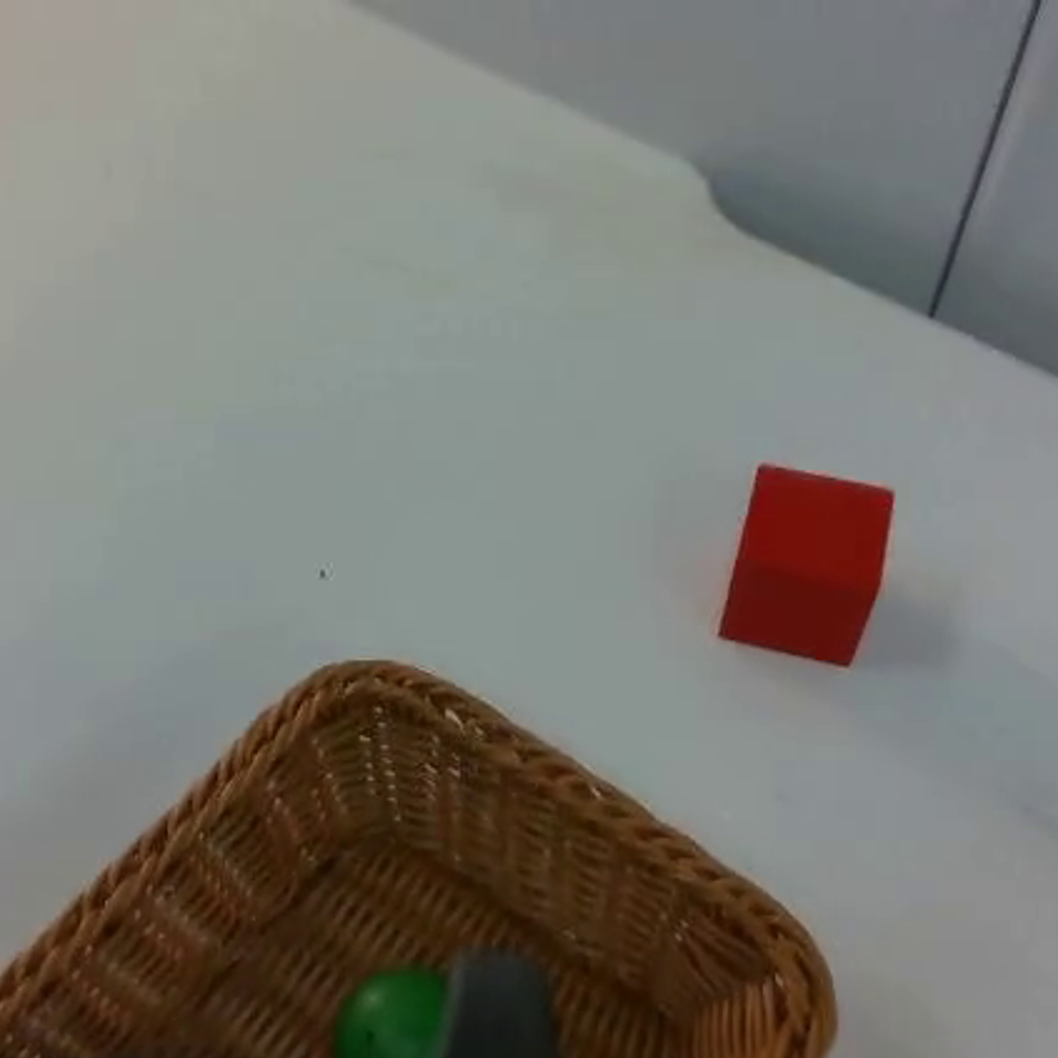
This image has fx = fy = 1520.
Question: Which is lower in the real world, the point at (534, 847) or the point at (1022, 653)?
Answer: It's the point at (1022, 653).

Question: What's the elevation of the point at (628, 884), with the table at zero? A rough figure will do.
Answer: It's 50 mm up.

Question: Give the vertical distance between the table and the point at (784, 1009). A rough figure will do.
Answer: It's 60 mm up.

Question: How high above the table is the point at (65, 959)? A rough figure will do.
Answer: It's 62 mm up.

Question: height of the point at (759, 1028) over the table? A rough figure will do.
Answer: It's 57 mm up.

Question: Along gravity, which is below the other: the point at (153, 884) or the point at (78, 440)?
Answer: The point at (78, 440) is lower.

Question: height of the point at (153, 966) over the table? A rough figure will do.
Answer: It's 34 mm up.

